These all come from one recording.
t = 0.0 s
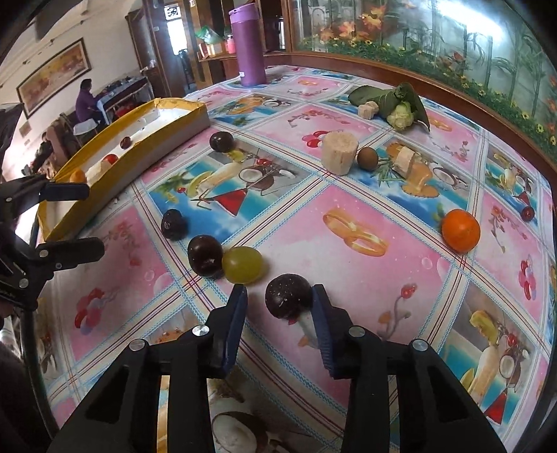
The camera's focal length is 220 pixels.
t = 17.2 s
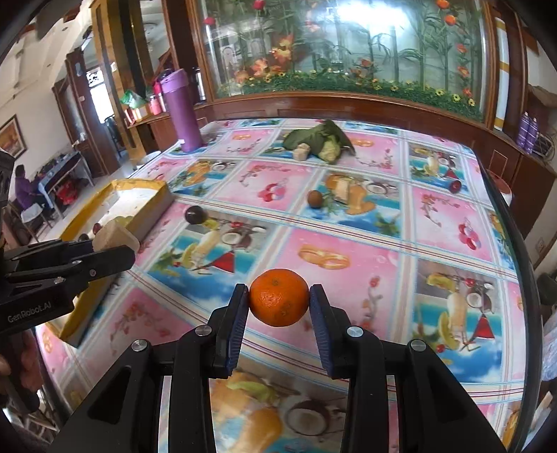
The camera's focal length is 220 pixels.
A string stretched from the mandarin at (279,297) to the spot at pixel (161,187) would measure 28.0 cm.
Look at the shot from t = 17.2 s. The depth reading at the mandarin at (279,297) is 10.7 cm.
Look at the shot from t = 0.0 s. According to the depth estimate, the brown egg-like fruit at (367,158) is 18.2 cm from the camera.
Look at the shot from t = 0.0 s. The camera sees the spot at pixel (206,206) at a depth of 18.2 cm.
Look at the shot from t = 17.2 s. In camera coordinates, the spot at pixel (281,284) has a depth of 11.2 cm.
